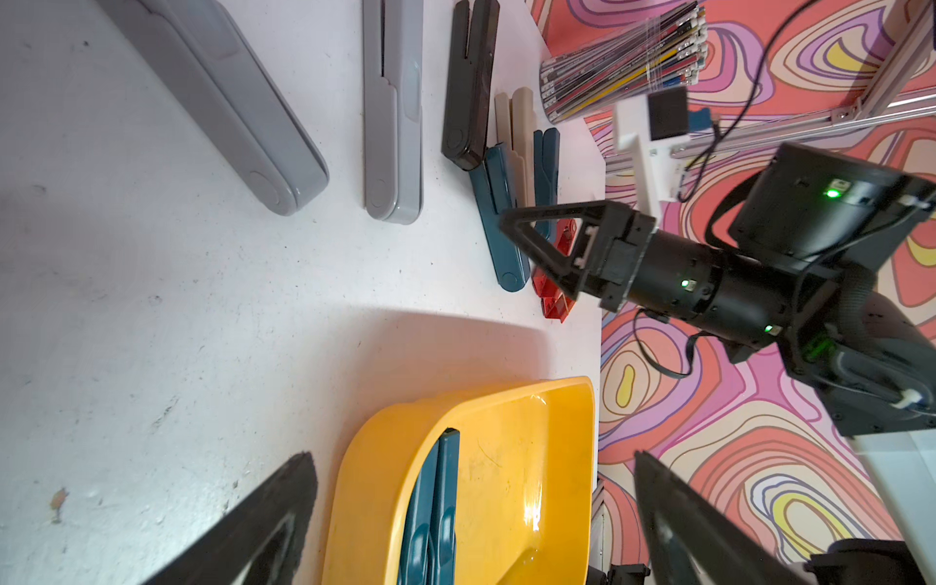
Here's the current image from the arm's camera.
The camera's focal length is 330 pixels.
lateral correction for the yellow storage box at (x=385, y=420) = Left.
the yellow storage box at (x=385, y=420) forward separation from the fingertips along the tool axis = 78 mm.
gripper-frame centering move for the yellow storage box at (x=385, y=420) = 50 mm to the left / 66 mm down.
